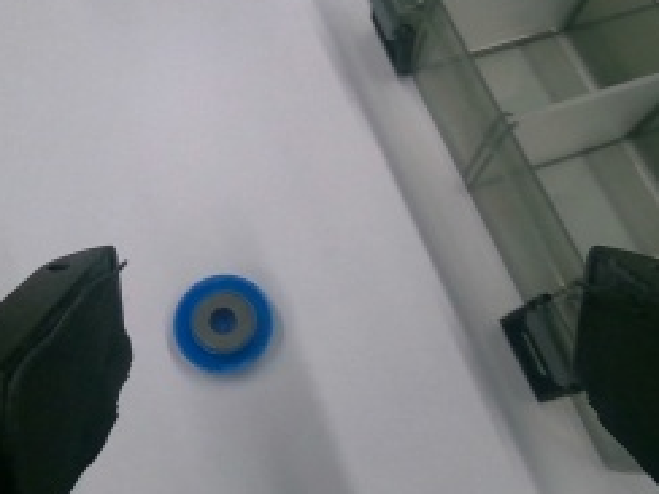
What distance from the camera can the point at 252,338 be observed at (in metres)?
0.170

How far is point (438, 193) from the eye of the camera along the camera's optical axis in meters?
0.199

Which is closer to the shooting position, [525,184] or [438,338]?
[525,184]

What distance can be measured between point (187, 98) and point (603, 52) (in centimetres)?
14.7

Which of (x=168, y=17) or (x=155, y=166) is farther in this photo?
(x=168, y=17)

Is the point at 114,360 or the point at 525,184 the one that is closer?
the point at 114,360

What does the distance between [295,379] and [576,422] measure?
0.084 meters

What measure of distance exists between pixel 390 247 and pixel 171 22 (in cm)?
11.6

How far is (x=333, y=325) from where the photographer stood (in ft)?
0.592

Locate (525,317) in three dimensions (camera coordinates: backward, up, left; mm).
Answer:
(-167, -20, -54)

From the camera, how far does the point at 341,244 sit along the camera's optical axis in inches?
7.46

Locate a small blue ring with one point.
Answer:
(222, 319)

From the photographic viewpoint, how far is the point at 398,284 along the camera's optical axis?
0.613ft

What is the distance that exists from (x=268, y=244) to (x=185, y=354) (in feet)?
0.141

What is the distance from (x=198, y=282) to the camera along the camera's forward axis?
0.572 ft

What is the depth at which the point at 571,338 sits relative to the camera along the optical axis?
5.93 inches

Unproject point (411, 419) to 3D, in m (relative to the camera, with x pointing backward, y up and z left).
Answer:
(-0.173, -0.050, -0.024)

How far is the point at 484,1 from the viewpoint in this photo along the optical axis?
7.50 inches
